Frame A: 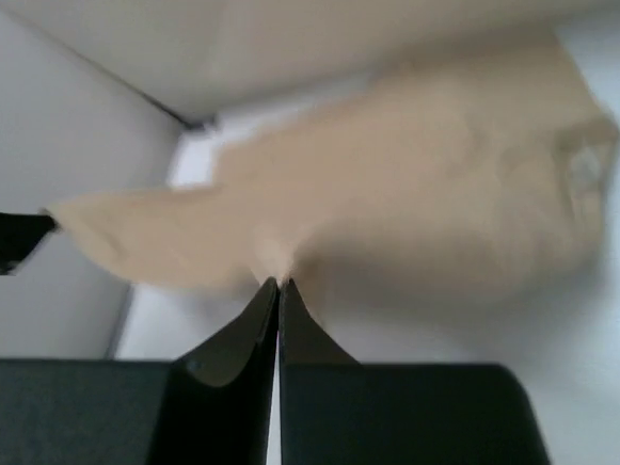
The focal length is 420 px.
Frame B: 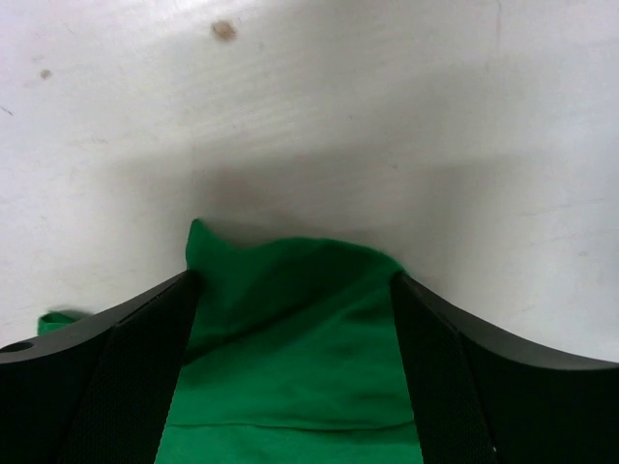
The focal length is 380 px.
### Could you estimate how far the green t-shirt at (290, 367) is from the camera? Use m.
0.169

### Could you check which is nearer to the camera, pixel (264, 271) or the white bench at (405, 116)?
white bench at (405, 116)

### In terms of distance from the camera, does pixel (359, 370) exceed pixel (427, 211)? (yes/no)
yes

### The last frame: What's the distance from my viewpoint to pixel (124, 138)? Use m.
0.119

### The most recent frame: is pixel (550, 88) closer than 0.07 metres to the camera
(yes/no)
no

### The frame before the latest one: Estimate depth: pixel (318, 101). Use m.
0.697

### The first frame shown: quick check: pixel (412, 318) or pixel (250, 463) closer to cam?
pixel (250, 463)

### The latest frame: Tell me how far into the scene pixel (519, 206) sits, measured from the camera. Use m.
0.131

